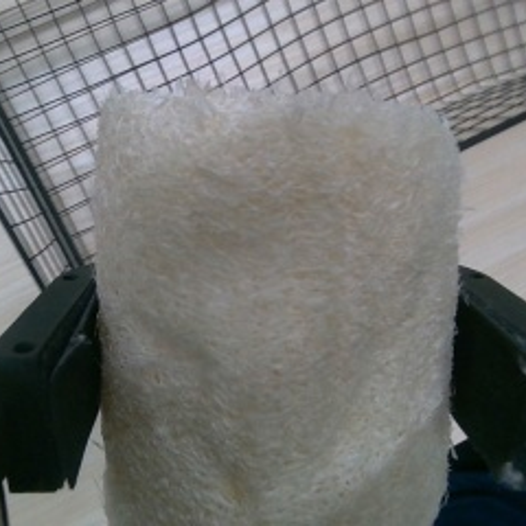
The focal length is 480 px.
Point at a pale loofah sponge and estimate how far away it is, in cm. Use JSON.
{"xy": [277, 200], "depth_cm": 6.5}
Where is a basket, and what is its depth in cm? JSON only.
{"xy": [18, 62], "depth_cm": 23.0}
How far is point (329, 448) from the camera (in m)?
0.071
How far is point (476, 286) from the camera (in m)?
0.085
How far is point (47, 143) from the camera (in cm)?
24.0
